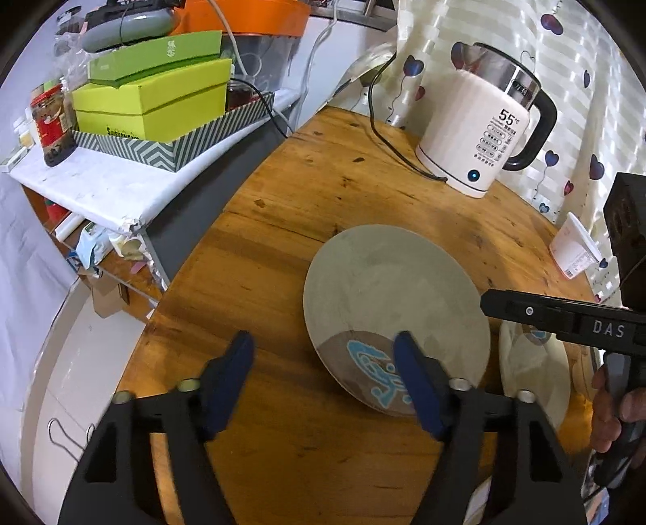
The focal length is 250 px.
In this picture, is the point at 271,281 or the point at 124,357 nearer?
the point at 271,281

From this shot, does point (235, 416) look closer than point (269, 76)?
Yes

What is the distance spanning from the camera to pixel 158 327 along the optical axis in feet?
0.432

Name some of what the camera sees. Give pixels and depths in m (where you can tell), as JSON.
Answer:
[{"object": "white cup", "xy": [573, 255]}, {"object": "white electric kettle", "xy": [484, 137], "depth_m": 0.252}, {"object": "wooden table", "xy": [282, 226], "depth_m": 0.201}, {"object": "grey plate", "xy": [387, 291], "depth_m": 0.175}]

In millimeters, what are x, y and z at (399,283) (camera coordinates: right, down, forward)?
(59, 10, 181)

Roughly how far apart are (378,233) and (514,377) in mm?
179

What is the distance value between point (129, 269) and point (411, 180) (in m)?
0.548

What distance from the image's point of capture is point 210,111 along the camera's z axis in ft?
0.848

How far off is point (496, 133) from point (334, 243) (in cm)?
29.5

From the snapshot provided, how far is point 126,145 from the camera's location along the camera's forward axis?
0.650 feet

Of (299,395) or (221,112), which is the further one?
(221,112)

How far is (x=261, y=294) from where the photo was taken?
0.533 ft

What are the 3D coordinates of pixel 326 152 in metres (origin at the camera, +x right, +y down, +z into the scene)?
(0.007, -0.150, 0.291)

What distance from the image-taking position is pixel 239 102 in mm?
299

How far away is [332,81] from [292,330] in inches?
20.91

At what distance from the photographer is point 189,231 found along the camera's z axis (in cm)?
29.7

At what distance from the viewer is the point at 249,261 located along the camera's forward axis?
17.5 cm

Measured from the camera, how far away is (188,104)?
21.5 cm
